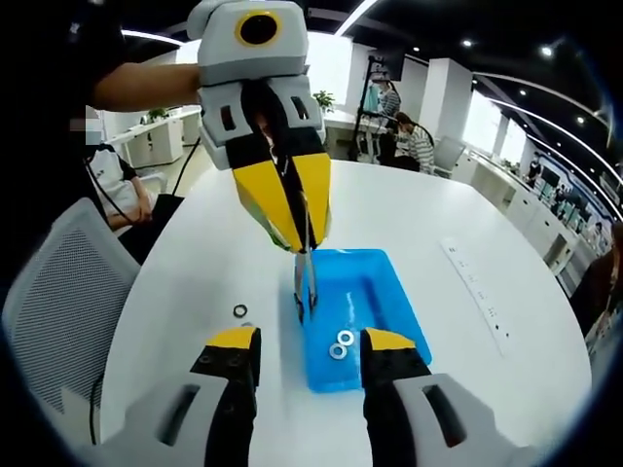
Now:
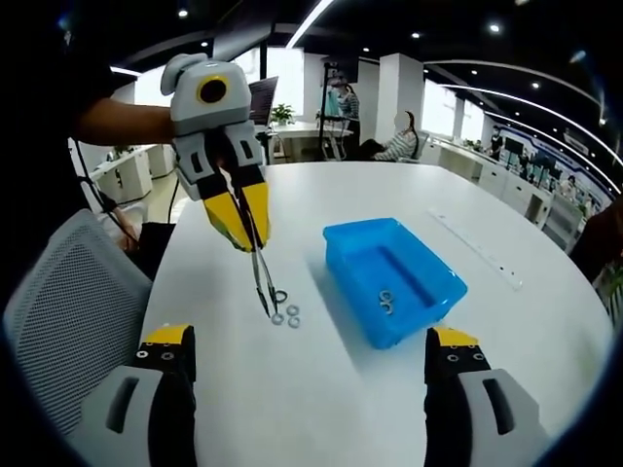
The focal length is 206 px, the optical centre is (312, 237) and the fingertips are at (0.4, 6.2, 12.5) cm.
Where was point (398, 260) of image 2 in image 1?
[377, 297]
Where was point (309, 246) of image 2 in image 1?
[286, 269]
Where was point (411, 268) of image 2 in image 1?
[385, 311]
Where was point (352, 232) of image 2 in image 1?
[335, 259]
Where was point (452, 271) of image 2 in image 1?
[421, 330]
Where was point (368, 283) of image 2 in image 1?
[329, 321]
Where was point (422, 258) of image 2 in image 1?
[399, 307]
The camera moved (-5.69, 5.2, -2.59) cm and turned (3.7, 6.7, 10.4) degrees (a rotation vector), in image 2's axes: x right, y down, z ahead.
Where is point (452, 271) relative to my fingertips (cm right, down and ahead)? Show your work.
In image 1: (421, 330)
Lens distortion: too large to triangulate
Depth ~ 20.1 cm
Right of the camera ~ 16.5 cm
Down from the camera ~ 4.0 cm
Offset = (right, down, depth) - fingertips = (16.5, 4.0, 20.1) - (0.4, 6.2, 12.5) = (16.1, -2.2, 7.6) cm
Is that point where the fingertips would close? no
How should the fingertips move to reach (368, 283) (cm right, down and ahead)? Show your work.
In image 1: (329, 321)
Lens distortion: small
Without the rotation = (329, 321) rotated by (-3.7, -6.7, -10.4) degrees = (322, 334)
Disparity in y = 334 - 283 = 51 px
Pixels from centre = 334 - 237 = 97 px
Depth = (focal length * move down - pixels from centre * move ahead) / disparity = (206 * 5.2 - 97 * (-2.59)) / 51 = (1071.2 - (-251.23)) / 51 = 1322.43 / 51 = 25.9 cm
Right of the camera ~ 7.3 cm
Down from the camera ~ 6.0 cm
Offset = (right, down, depth) - fingertips = (7.3, 6.0, 25.9) - (0.4, 6.2, 12.5) = (6.9, -0.2, 13.4) cm
Is that point where the fingertips would close? no
